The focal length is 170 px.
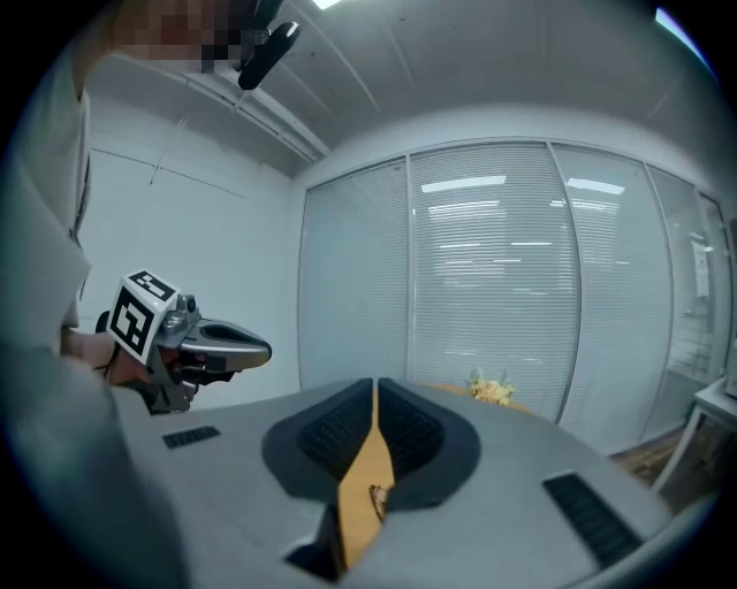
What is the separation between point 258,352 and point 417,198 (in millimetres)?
1267

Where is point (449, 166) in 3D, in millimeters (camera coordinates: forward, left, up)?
(1002, -536, 893)

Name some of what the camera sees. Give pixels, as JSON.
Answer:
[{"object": "glasses", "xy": [375, 497]}]

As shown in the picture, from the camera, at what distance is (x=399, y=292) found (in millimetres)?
1158

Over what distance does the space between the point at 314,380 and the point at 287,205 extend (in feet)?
5.998

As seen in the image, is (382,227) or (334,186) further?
(334,186)

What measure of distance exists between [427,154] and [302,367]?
6.982 ft

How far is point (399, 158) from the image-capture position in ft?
3.814

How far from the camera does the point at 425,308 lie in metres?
1.074

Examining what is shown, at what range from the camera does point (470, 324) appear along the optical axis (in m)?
0.944

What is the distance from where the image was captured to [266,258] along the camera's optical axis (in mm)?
1494

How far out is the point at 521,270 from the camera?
81.6 cm

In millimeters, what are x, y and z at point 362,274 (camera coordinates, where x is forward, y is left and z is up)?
(1284, 82, 141)

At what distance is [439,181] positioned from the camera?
1038 millimetres

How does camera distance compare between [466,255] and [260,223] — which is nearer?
[466,255]

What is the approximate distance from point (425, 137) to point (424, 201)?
60.1 centimetres

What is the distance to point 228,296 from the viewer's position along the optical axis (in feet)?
3.896

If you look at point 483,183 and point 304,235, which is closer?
point 483,183
